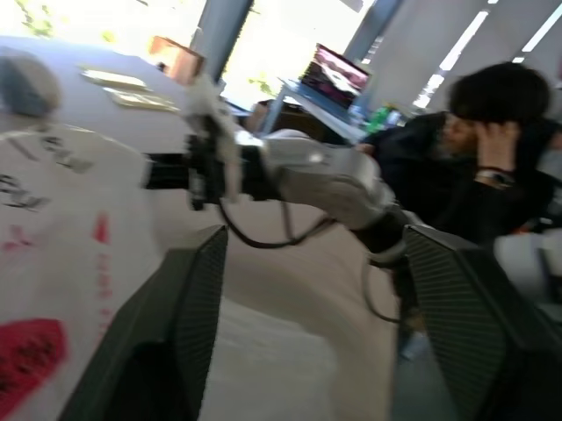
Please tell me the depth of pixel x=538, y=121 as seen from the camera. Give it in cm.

Estimated at 94.8 centimeters.

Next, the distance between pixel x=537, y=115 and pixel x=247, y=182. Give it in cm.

93.2 centimeters

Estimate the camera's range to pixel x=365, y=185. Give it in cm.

Roughly 32.9 centimeters from the viewpoint.

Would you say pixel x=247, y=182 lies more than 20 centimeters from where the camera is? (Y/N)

Y.

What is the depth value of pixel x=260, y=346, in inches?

Depth: 12.7 inches.

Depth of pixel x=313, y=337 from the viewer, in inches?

It's 14.5 inches away.

